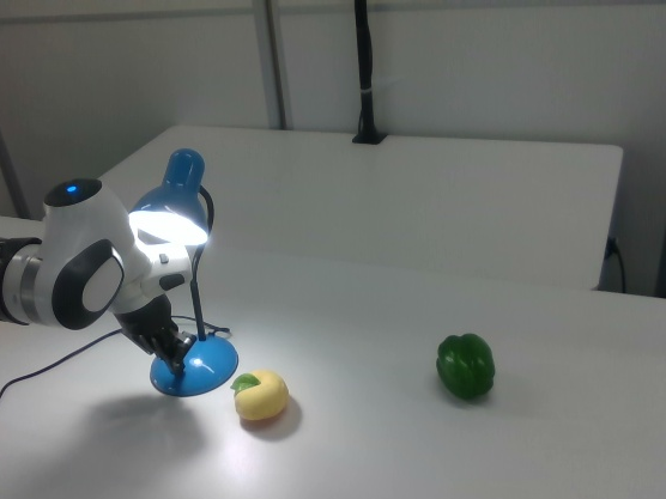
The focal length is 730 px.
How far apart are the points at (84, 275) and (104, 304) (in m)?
0.05
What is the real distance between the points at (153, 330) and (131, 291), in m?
0.09
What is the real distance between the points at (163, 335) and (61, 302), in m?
0.22
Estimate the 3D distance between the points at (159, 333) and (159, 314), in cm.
4.0
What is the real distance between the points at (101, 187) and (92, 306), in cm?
14.2
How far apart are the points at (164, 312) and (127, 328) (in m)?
0.05
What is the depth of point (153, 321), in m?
0.98
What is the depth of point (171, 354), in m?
1.06
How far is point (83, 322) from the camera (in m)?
0.84
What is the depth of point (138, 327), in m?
0.98
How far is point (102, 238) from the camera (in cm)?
85.5
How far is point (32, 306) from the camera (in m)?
0.82
